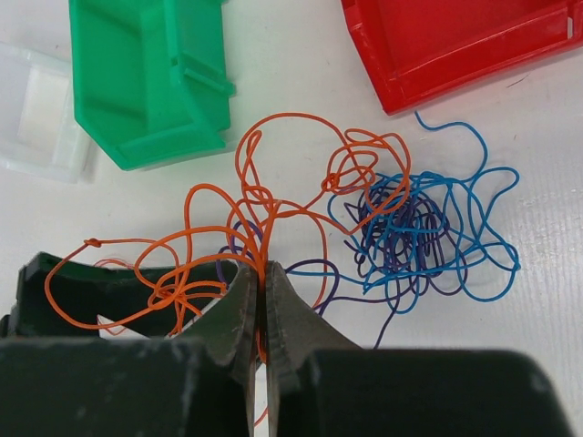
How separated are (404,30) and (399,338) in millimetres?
225

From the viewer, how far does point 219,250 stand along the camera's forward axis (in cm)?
35.6

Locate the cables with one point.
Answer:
(258, 215)

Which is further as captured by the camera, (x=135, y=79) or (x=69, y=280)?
(x=135, y=79)

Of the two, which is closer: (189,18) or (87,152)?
(189,18)

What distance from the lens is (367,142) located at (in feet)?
0.998

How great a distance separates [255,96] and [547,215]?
0.239 m

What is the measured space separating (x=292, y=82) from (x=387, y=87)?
0.343 feet

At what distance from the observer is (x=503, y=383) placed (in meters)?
0.031

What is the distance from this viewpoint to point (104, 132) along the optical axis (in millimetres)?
347

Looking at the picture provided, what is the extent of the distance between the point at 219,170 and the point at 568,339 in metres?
0.290

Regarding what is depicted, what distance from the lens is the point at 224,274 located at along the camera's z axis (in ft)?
0.855

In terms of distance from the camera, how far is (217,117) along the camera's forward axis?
1.088ft

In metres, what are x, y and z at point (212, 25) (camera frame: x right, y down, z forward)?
(-0.071, -0.170, 0.341)

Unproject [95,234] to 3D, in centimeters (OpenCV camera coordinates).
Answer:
(-22.7, 1.8, 43.4)

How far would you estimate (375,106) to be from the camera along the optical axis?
0.304m

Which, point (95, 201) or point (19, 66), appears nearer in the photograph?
point (95, 201)

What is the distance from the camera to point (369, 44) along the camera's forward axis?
23.5 cm
